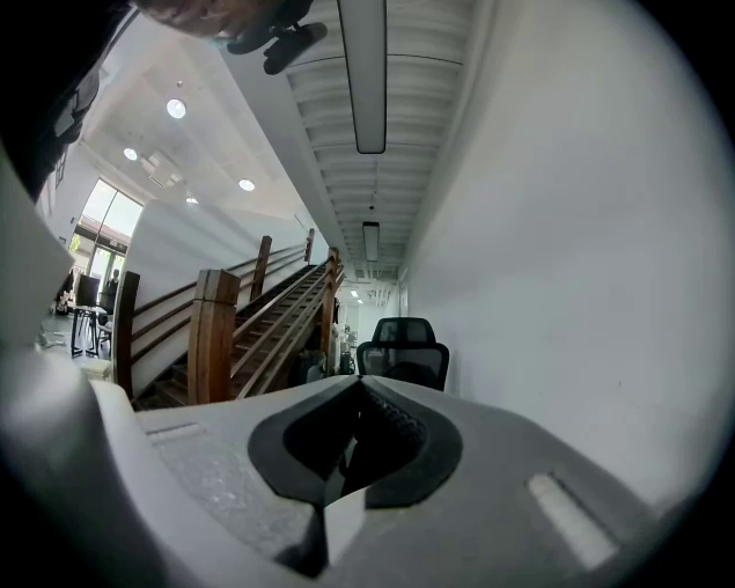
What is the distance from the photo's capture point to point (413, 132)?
1.057m

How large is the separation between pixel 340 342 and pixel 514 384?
3383 millimetres

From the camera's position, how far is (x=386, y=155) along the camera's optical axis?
4.317ft

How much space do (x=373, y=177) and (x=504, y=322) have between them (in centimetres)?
171.9

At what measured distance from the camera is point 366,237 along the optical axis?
2273 mm

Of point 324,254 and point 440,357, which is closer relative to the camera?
point 440,357

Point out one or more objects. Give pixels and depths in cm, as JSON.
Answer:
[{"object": "dark wooden staircase", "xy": [227, 322], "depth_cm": 81.2}]

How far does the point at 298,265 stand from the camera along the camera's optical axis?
4.635 meters

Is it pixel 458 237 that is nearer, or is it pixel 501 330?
pixel 501 330

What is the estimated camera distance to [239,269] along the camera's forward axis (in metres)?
2.719

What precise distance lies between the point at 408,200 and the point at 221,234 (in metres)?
2.880

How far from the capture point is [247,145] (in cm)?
150.0

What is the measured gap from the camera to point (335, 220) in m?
2.262

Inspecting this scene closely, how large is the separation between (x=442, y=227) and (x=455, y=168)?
452mm

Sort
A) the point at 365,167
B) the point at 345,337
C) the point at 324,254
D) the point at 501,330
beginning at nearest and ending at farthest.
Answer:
the point at 501,330 < the point at 365,167 < the point at 345,337 < the point at 324,254

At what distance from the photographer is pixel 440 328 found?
4.224ft

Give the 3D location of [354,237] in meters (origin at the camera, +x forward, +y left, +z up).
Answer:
(2.920, 0.217, 0.970)

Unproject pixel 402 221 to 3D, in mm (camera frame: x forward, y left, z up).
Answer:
(2340, -495, 1021)
